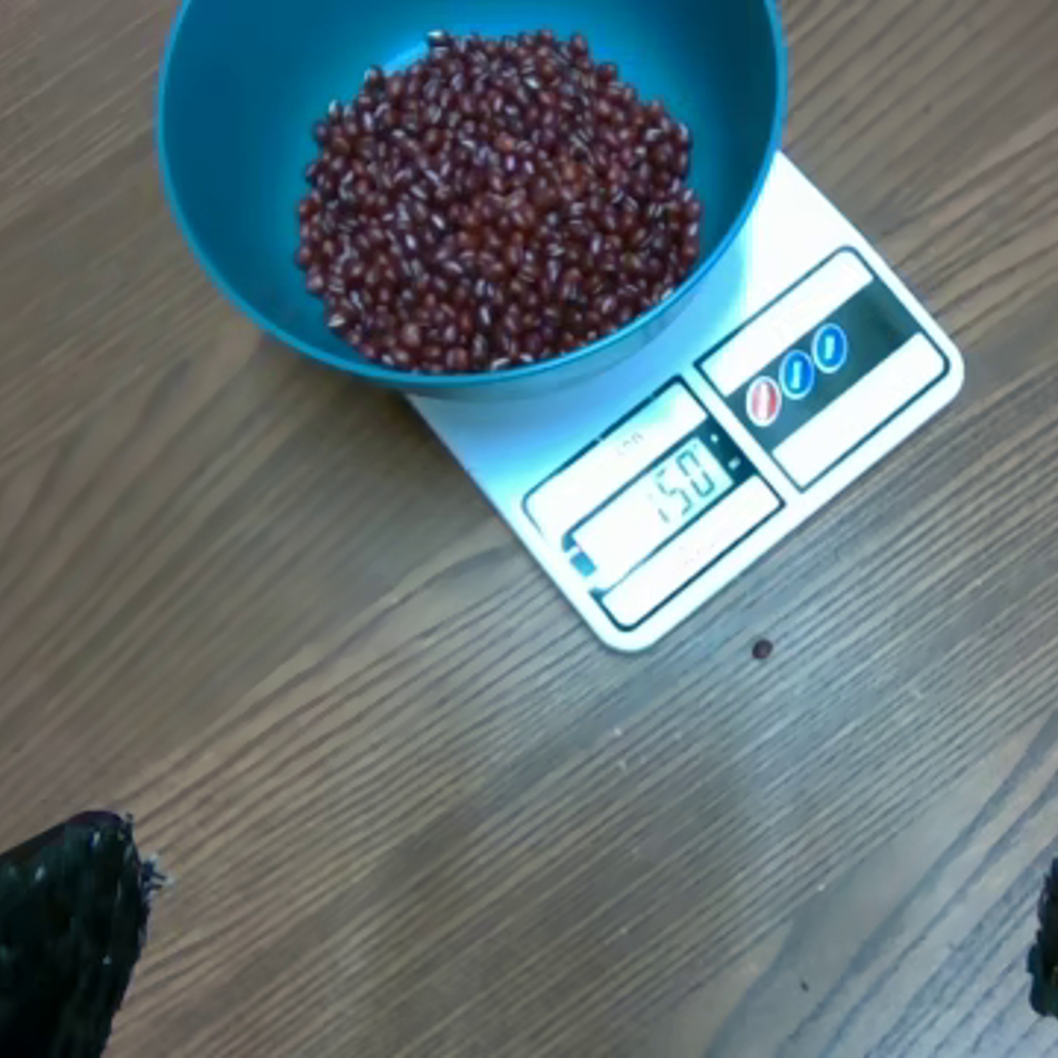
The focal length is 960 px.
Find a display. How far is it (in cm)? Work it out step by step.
Position in the image: (680, 486)
Edges: (589, 558), (715, 460)
Size in pixels = √((715 - 589)² + (558 - 460)²) = 160 px
Real size ≈ 5.1 cm
Distance from the camera = focal length × real size / size in pixels = 960 × 5.1 / 160 = 30.6 cm
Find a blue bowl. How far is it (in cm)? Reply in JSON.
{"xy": [268, 57], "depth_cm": 28.9}
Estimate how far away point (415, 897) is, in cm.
30.4
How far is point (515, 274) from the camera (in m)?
0.282
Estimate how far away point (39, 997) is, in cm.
8.1
